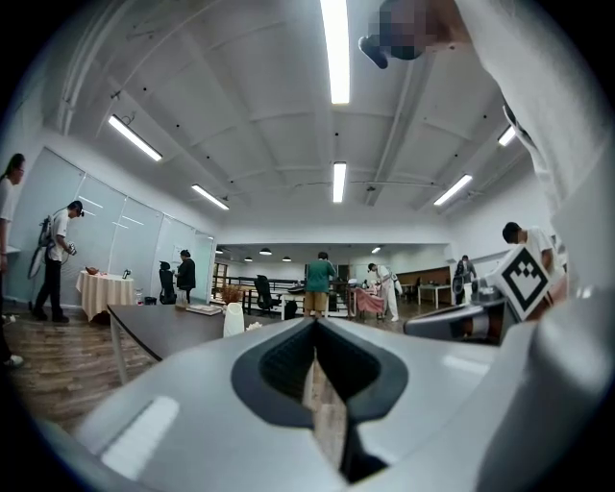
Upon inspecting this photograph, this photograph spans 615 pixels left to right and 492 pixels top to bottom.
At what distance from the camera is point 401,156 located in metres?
2.404

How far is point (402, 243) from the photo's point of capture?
12.535 ft

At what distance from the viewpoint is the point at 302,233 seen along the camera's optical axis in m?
4.248

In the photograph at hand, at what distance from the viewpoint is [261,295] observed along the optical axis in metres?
3.126

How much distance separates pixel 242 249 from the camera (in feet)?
17.916

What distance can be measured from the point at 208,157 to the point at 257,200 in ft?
6.808

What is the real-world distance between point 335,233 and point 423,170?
2.799 m

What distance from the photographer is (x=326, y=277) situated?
2.460 m

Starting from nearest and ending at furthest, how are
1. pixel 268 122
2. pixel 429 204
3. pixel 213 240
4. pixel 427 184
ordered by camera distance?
pixel 268 122, pixel 427 184, pixel 429 204, pixel 213 240

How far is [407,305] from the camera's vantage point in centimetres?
466.0

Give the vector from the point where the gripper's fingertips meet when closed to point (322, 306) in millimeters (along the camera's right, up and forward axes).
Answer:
(190, -981, 2258)

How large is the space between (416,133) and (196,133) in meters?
4.081

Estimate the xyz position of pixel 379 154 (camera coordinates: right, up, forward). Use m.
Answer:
(1.437, 1.935, 2.590)

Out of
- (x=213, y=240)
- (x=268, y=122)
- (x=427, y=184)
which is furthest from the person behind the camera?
(x=213, y=240)

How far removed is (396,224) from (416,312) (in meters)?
2.692

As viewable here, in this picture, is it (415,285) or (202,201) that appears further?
(415,285)

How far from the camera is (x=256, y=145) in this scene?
2557mm

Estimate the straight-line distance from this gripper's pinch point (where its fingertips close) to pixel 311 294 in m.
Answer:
2.481

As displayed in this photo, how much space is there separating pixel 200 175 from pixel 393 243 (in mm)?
5687

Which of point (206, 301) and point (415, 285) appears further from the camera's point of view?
point (415, 285)

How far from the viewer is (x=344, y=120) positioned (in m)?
1.987

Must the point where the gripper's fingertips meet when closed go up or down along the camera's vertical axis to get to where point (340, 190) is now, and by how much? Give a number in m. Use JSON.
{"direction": "up", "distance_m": 1.128}

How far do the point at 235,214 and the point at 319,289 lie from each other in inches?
161.43

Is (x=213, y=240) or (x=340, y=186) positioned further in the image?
(x=213, y=240)

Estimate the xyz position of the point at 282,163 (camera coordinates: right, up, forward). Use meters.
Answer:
(-0.667, 1.974, 3.174)

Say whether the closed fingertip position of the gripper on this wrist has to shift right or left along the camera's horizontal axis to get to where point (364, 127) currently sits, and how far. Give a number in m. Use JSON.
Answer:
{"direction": "right", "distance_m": 0.946}

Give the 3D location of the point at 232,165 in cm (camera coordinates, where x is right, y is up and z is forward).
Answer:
(-196.3, 200.2, 308.4)
